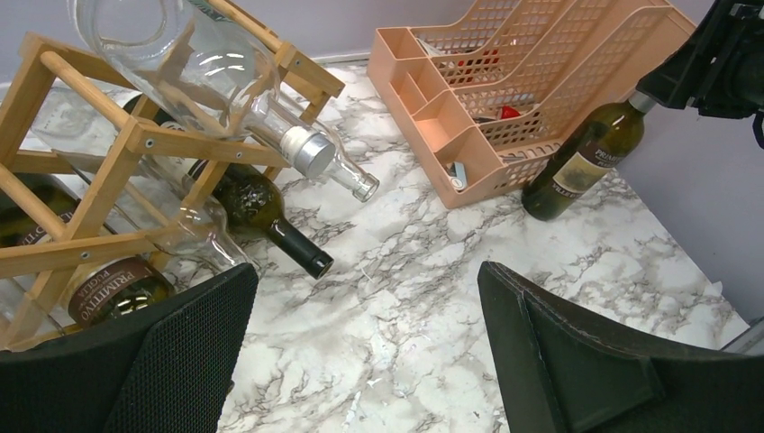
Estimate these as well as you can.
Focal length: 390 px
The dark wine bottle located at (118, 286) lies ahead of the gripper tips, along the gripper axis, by 90 mm.
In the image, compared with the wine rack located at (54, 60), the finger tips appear lower.
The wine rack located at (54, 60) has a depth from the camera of 289 mm.
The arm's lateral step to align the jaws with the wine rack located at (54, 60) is 239 mm to the left.
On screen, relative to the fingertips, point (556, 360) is lower.
